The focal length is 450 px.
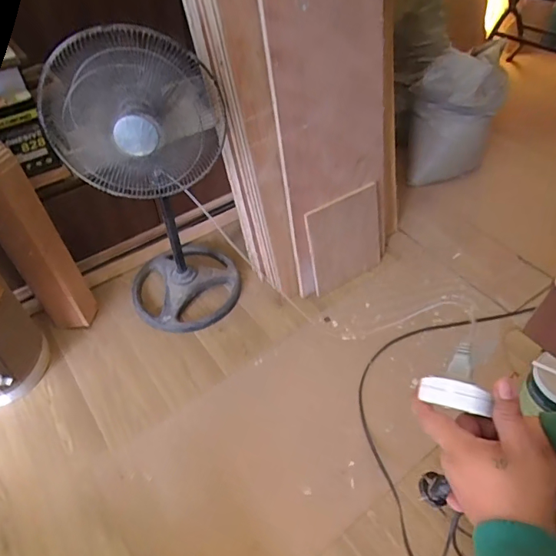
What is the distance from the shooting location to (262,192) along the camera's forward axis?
1375 millimetres

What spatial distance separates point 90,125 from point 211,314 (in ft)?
2.447

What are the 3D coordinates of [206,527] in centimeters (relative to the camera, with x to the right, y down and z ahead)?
(-17.7, 62.2, 112.7)

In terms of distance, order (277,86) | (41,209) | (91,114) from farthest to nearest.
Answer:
(41,209), (277,86), (91,114)

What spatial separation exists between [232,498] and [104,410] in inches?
19.00

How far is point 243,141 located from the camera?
1273 mm

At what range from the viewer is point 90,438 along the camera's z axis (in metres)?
1.304

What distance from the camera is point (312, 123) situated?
1.295 m

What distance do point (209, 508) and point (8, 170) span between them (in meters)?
1.072

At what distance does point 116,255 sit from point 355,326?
0.916 metres

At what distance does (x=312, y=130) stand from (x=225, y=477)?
992 millimetres

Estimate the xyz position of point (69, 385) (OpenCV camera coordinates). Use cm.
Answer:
(-65.8, 33.8, 142.5)

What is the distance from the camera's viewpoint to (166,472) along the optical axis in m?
1.182

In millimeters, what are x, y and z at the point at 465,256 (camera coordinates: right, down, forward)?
(677, -79, 1628)

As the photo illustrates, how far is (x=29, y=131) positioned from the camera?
1.373 m

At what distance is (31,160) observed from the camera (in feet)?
4.619

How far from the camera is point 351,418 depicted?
4.355 ft

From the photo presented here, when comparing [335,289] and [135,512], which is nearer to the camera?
[135,512]

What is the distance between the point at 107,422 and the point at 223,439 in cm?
36.2

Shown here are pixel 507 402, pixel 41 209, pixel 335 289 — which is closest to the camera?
pixel 507 402

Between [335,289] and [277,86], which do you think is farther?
[335,289]

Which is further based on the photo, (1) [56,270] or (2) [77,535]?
(1) [56,270]

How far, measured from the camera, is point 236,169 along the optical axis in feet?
4.561
